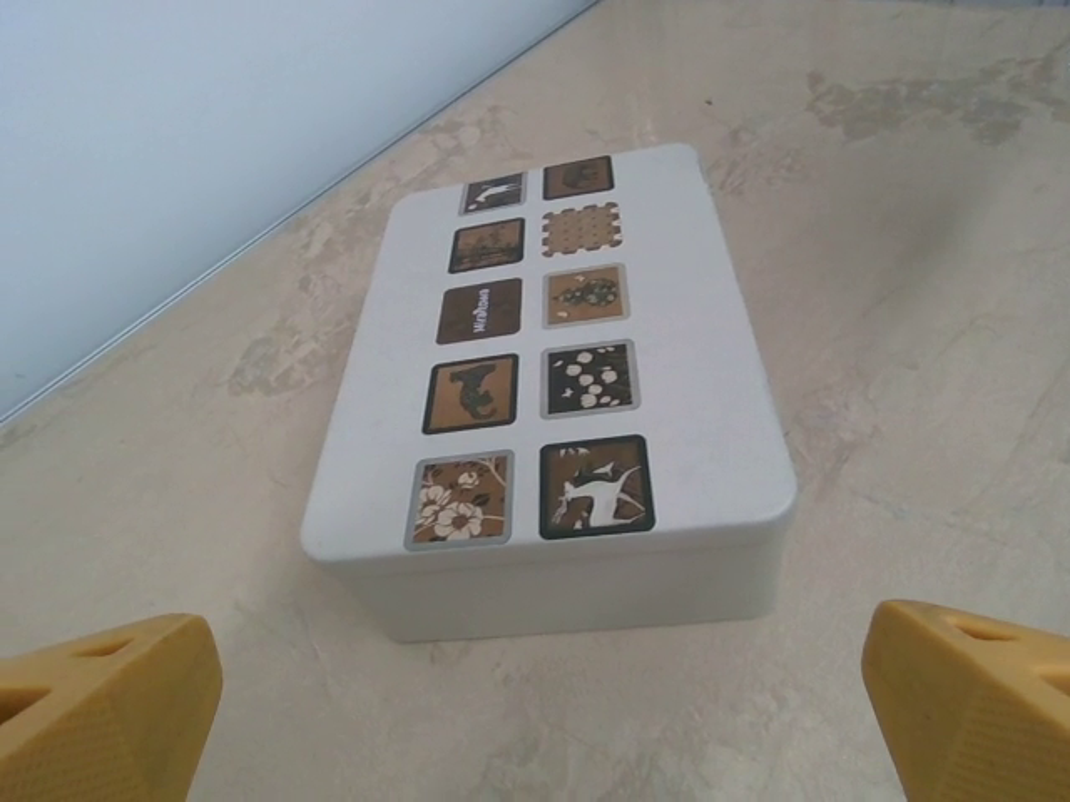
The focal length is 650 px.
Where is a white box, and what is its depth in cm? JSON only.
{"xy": [686, 552], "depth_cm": 22.2}
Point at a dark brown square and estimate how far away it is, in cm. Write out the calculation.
Pixel: (477, 309)
Edges: (440, 316), (520, 305)
Apparent span = √((520 − 440)² + (316 − 305)²) = 81 px
True span ≈ 3.8 cm
Distance from the camera = focal length × true span / apparent span = 650 × 3.8 / 81 = 30.5 cm
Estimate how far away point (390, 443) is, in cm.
26.2
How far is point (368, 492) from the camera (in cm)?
24.8
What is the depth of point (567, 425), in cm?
24.8
